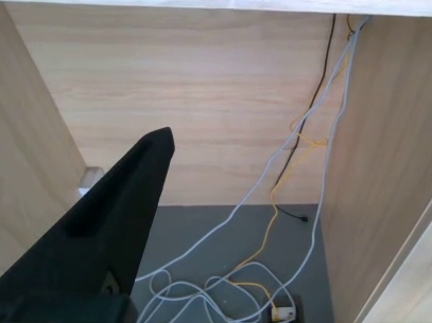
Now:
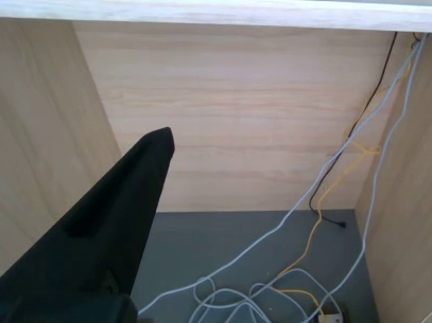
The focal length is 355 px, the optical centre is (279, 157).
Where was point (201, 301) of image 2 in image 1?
[155, 293]
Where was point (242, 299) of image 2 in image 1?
[197, 291]
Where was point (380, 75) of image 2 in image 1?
[323, 69]
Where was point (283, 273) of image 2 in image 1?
[240, 266]
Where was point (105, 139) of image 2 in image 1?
[58, 133]
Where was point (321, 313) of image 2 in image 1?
[273, 306]
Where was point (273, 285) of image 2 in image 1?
[229, 278]
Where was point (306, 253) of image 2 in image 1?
[265, 247]
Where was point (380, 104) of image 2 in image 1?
[326, 98]
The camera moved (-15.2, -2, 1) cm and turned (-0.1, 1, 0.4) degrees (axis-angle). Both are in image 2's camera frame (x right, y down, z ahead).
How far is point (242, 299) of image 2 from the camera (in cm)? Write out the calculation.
In image 1: (197, 291)
Lens distortion: small
Corrected for the turn = (197, 291) rotated by (0.1, -1, -0.4) degrees = (191, 291)
Shift in x = 191 - 242 = -51 px
Pixels from centre = 191 - 279 = -88 px
Depth = (focal length * move right - pixels from centre * move ahead) / shift = (355 * (-15.2) - (-88) * 1) / (-51) = (-5396 - (-88)) / (-51) = -5308 / (-51) = 104.1 cm
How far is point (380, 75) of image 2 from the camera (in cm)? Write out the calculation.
In image 1: (323, 69)
Lens distortion: small
Corrected for the turn = (323, 69) rotated by (0.1, -1, -0.4) degrees = (316, 68)
Shift in x = 316 - 380 = -64 px
Pixels from centre = 316 - 279 = 37 px
Depth = (focal length * move right - pixels from centre * move ahead) / shift = (355 * (-15.2) - 37 * 1) / (-64) = (-5396 - 37) / (-64) = -5433 / (-64) = 84.9 cm
